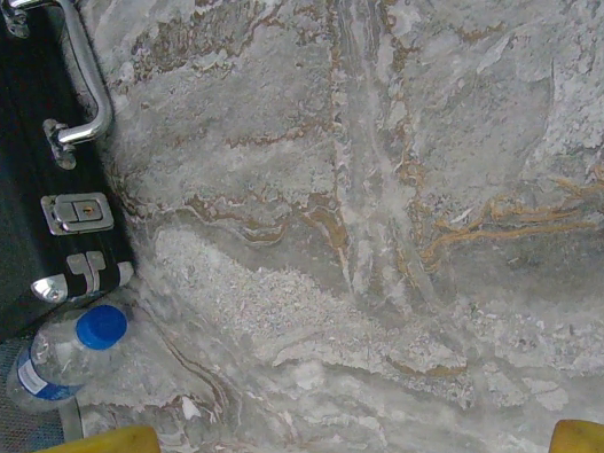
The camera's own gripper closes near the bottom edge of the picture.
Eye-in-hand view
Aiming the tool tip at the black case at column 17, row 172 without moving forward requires 8 in left and 0 in up.
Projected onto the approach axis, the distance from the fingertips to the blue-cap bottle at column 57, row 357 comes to 8 in.
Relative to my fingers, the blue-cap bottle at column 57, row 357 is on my left.
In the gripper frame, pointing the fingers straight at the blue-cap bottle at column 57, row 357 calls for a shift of 9 in left and 5 in down.
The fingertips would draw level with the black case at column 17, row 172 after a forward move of 8 in.
